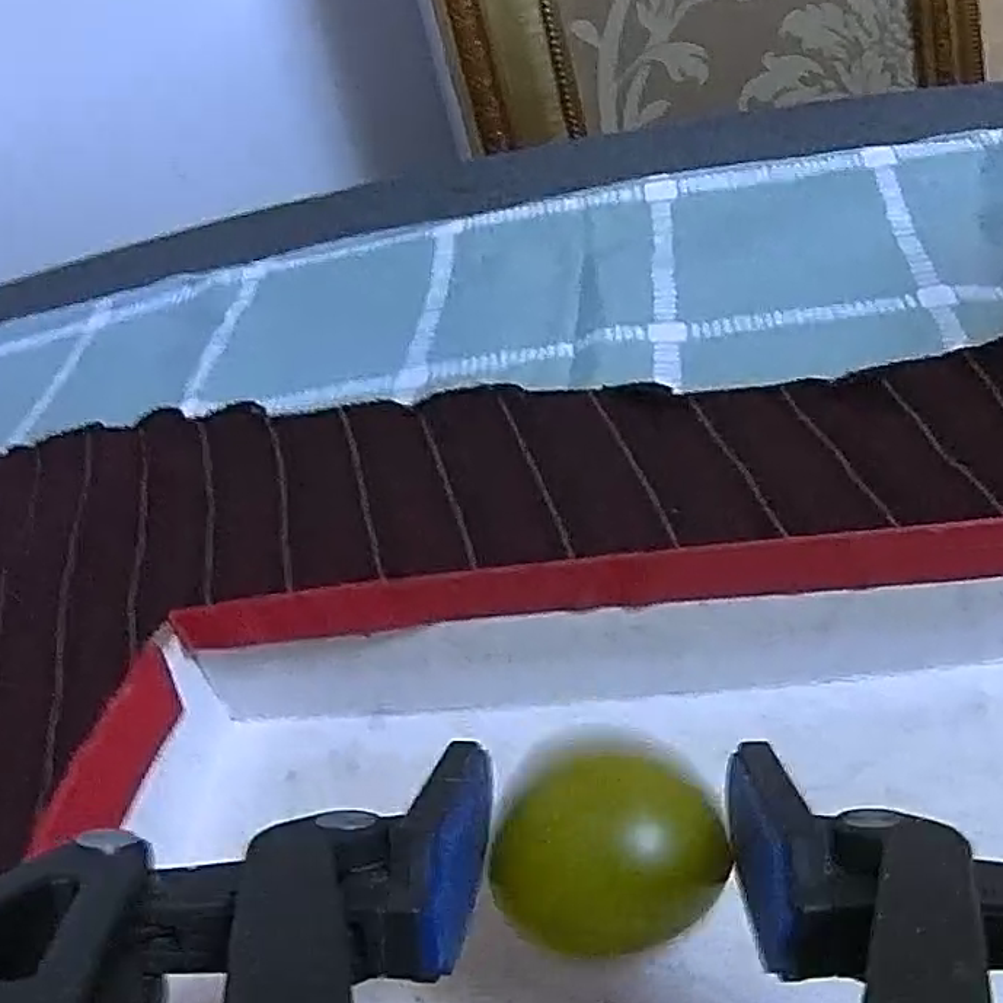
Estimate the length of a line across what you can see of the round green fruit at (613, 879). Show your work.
Physical size ≈ 2.9 cm
Endpoints: (576, 738), (633, 955)
Apparent size = √((633 - 576)² + (955 - 738)²) = 224 px
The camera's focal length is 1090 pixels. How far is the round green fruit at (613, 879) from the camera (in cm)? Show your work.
Depth = focal length × physical size / apparent size = 1090 × 2.9 / 224 = 14.1 cm
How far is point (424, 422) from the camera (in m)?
0.333
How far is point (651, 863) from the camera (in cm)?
12.9
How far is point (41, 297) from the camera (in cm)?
53.3
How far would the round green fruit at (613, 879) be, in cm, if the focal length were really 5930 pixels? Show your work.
Depth = focal length × physical size / apparent size = 5930 × 2.9 / 224 = 76.8 cm
